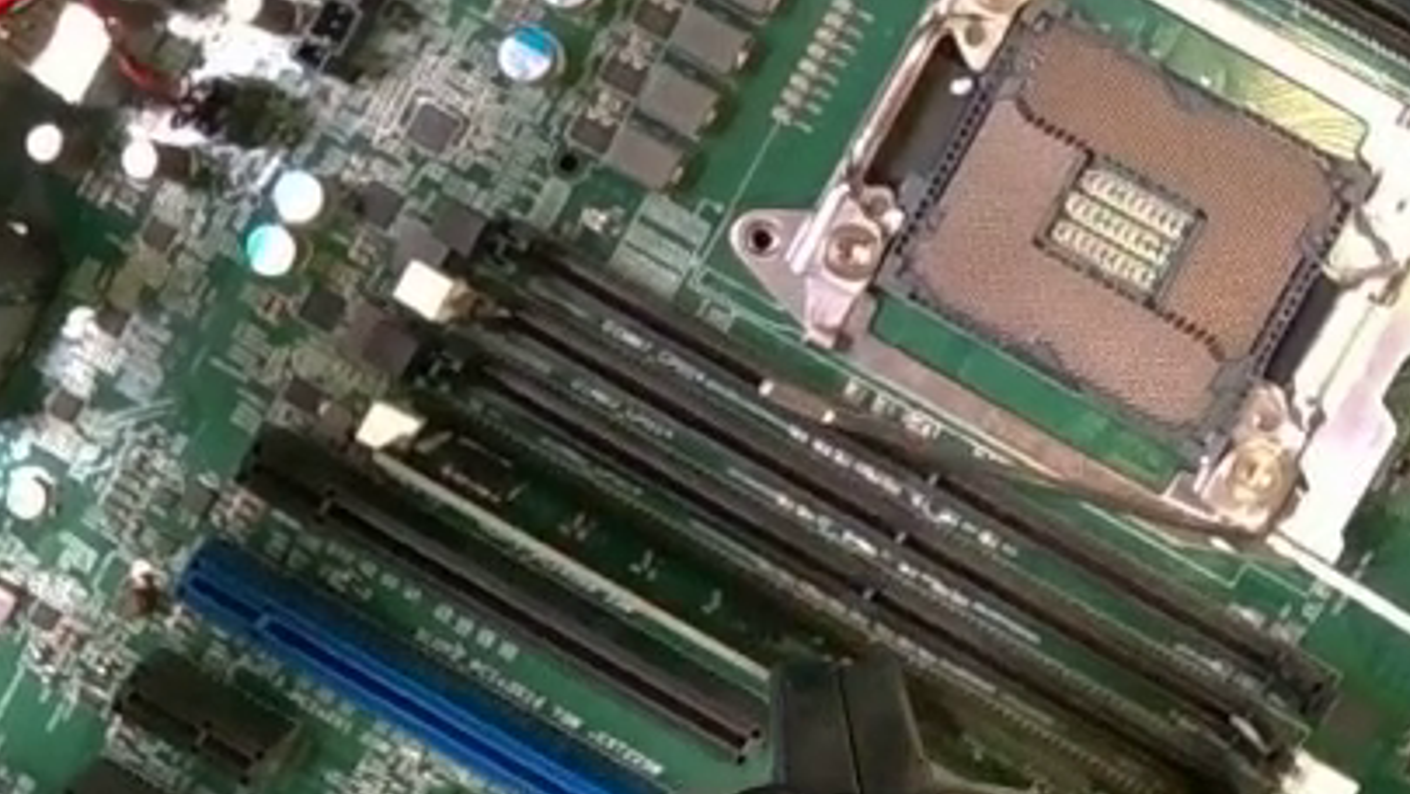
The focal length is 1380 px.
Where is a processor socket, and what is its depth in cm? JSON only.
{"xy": [1105, 217], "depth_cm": 21.2}
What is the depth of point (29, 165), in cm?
21.8
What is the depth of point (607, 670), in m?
0.21
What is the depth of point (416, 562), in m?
0.21
